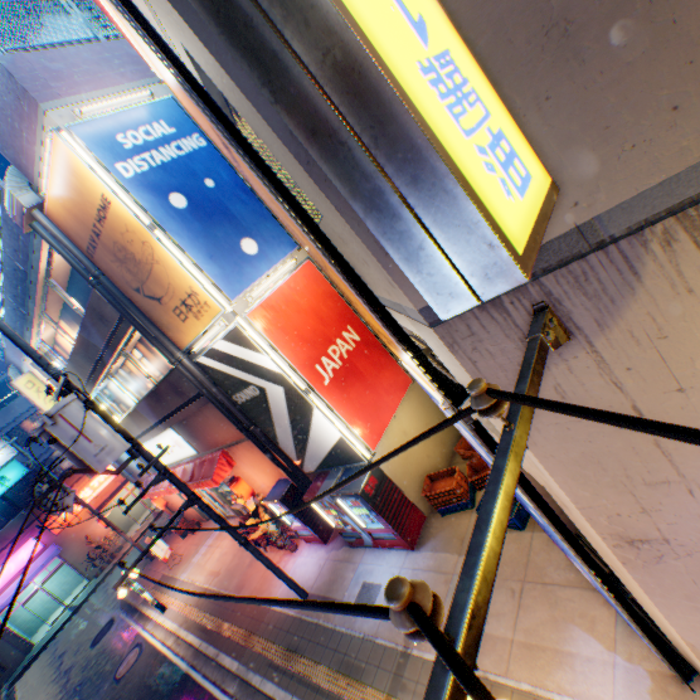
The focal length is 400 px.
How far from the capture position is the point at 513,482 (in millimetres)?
1604

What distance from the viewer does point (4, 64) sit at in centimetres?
712

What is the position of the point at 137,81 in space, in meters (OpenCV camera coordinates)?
(-4.64, -5.87, 8.79)

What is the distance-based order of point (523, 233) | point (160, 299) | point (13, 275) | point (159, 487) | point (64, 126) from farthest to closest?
point (159, 487), point (13, 275), point (160, 299), point (64, 126), point (523, 233)

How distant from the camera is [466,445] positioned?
1098 cm

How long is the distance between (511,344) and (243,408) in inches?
351

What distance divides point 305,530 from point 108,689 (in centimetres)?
1058

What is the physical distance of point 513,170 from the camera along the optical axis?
5.52 ft

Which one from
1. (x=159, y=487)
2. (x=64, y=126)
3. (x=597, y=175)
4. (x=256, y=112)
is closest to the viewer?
(x=597, y=175)

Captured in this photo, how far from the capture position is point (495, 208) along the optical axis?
1.44m

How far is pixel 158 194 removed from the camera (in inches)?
319

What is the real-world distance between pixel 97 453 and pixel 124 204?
499 cm

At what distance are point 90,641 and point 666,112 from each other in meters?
27.6

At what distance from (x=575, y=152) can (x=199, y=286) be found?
7.44m

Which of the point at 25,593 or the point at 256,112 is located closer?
the point at 256,112

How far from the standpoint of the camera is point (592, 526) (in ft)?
11.1

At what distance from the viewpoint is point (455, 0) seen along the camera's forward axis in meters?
1.75

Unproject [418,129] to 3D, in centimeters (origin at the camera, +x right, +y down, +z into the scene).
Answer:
(21, -69, 128)

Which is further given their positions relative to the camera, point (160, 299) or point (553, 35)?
point (160, 299)

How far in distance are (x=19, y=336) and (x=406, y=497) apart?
9458mm

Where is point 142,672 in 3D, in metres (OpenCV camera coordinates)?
(-7.28, 11.35, 13.78)

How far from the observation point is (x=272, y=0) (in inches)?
48.9

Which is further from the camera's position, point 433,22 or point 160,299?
point 160,299
